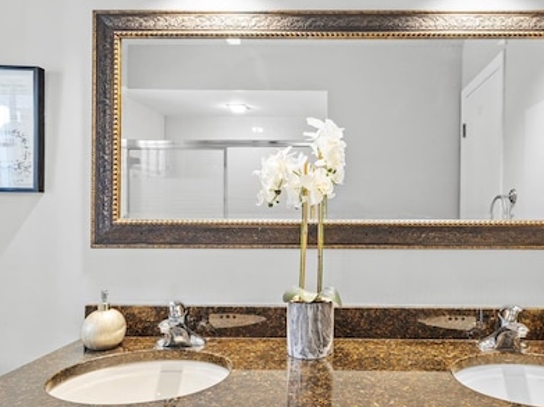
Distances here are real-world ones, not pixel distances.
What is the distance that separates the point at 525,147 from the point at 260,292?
1.03 metres

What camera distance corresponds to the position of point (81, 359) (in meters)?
1.51

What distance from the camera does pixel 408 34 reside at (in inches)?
64.5

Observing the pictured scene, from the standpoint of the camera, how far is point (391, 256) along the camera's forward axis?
165 centimetres

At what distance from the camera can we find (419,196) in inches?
64.0

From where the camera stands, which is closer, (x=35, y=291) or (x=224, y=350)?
(x=224, y=350)

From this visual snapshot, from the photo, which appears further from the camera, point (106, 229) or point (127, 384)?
point (106, 229)

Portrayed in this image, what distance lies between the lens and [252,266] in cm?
173

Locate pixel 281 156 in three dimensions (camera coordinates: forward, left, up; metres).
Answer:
(1.45, -0.03, 0.14)

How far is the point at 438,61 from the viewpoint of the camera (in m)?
1.63

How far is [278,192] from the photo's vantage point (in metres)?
1.46

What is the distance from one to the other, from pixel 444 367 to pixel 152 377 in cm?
85

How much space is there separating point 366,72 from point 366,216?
49 centimetres

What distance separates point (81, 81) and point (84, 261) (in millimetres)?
626

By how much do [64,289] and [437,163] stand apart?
4.48 feet

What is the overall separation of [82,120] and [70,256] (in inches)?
18.7

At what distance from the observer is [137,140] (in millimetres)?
1780

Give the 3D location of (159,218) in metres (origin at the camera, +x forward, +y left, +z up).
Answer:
(1.76, 0.38, -0.05)

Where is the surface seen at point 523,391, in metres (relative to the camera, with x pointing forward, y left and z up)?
(1.34, -0.73, -0.55)

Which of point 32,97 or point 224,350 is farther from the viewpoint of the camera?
point 32,97

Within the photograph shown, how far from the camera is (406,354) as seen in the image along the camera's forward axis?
4.69 ft
